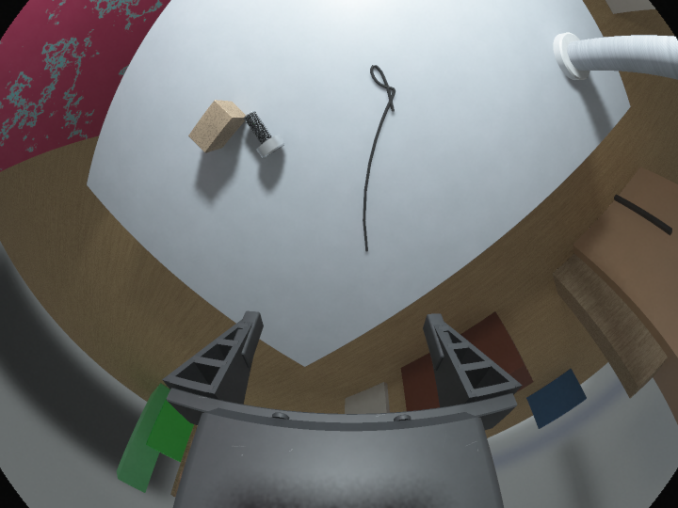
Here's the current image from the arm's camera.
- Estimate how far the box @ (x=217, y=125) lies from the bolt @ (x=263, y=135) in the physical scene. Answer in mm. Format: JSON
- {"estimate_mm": 65}
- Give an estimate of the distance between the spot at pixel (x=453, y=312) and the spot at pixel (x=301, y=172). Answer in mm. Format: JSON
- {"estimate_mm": 1251}
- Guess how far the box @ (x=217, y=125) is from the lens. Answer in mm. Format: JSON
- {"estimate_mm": 267}
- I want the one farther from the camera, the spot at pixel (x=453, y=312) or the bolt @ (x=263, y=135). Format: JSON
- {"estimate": "spot at pixel (x=453, y=312)"}
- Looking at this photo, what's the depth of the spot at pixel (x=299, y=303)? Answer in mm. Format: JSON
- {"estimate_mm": 477}
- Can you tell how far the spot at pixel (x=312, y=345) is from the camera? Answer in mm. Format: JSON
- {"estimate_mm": 542}
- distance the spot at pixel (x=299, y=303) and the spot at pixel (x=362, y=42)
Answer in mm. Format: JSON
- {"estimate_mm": 457}
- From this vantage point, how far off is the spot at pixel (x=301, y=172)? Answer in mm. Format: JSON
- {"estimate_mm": 351}
